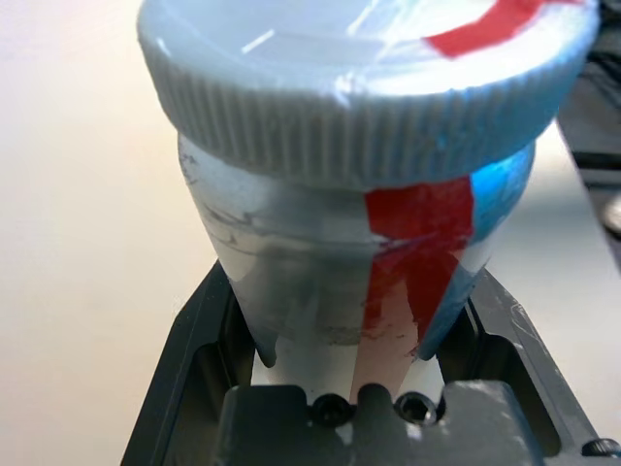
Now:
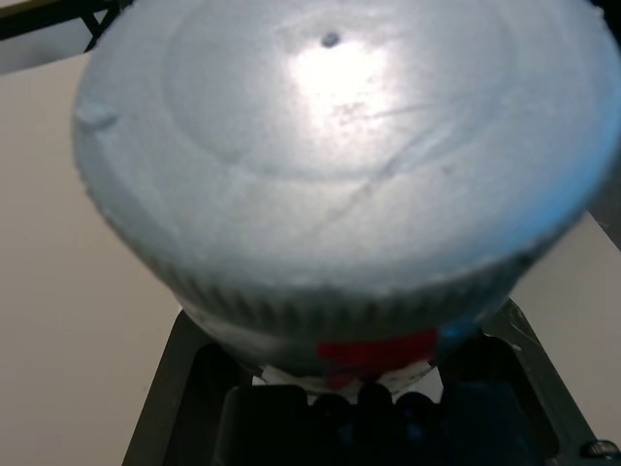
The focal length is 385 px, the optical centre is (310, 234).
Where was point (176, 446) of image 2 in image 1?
on the gripper
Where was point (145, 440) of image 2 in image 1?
on the gripper
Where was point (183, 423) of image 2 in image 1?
on the gripper
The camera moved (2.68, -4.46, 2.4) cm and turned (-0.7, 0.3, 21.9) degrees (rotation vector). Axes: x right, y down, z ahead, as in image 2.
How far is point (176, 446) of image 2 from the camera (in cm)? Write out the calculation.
Same point in image 1: it moves with the camera, so can't triangulate
Depth by eye ≈ 6.8 cm
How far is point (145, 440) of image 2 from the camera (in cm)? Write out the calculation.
Same point in image 1: it moves with the camera, so can't triangulate
Depth by eye ≈ 6.7 cm
